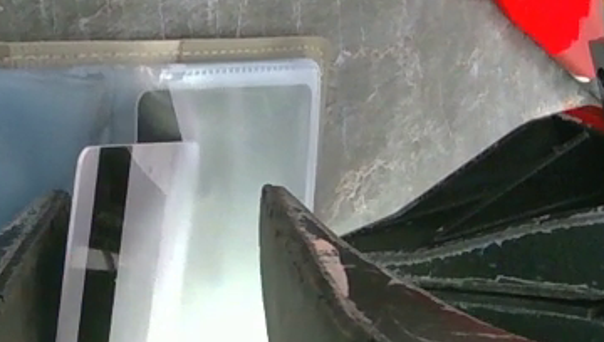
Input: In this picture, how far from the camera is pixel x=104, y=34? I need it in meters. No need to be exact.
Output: 0.15 meters or so.
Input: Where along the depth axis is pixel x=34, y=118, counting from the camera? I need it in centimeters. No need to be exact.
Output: Maybe 14 centimeters.
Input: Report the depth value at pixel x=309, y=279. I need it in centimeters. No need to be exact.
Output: Close to 10 centimeters.
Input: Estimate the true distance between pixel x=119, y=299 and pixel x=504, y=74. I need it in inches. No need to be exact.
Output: Straight line: 8 inches.
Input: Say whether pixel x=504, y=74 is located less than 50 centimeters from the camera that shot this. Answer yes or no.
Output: Yes.
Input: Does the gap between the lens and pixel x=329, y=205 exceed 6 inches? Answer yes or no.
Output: Yes.
